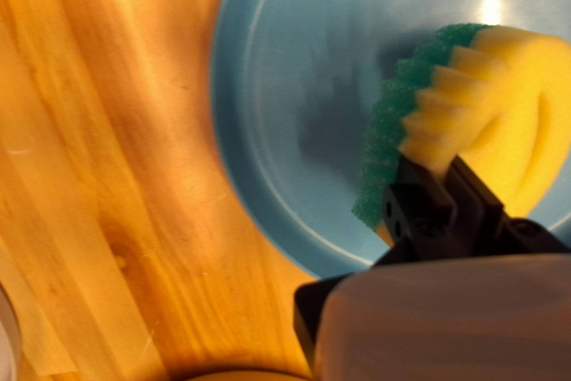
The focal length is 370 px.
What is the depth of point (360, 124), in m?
0.213
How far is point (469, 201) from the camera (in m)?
0.120
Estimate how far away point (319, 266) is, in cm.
22.6
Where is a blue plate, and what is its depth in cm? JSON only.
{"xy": [307, 53], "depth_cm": 19.8}
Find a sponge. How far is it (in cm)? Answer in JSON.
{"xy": [482, 102], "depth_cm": 13.2}
